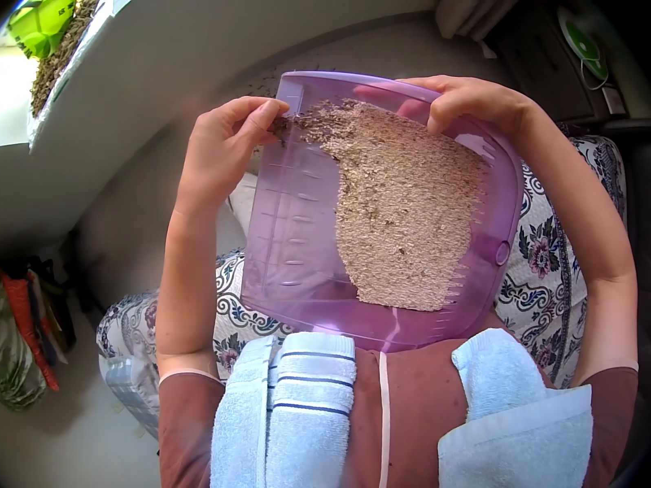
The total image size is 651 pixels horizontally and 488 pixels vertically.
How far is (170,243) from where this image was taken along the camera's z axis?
0.640ft

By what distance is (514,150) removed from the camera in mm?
179

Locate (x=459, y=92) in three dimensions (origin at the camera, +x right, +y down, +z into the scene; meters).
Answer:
(0.105, -0.117, 0.147)

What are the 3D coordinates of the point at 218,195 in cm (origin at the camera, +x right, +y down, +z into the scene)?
(-8.7, -4.1, 19.0)

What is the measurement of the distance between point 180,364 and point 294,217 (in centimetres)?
21.4

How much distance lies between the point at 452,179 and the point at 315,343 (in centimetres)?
20.2

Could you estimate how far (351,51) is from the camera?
75.3cm

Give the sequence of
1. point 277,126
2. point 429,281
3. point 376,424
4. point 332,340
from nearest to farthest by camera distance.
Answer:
point 376,424 → point 332,340 → point 277,126 → point 429,281

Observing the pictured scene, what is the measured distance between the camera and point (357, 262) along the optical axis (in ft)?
0.884

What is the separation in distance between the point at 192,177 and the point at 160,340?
0.198m

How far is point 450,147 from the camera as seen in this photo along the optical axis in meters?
0.218

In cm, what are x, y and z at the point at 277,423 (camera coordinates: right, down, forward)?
(-3.1, 12.1, 13.5)

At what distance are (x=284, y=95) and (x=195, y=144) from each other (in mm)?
112

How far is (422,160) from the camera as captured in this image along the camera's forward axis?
225 mm

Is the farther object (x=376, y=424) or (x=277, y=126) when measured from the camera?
(x=277, y=126)

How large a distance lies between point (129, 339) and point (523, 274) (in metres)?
1.125

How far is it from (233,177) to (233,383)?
185mm

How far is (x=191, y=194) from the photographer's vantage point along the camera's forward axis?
0.176m

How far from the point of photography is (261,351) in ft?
0.730

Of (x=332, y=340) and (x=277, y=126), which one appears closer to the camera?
(x=332, y=340)

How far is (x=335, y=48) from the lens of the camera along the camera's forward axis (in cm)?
75.1

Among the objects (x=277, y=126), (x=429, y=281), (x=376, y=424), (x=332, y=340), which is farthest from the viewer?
(x=429, y=281)
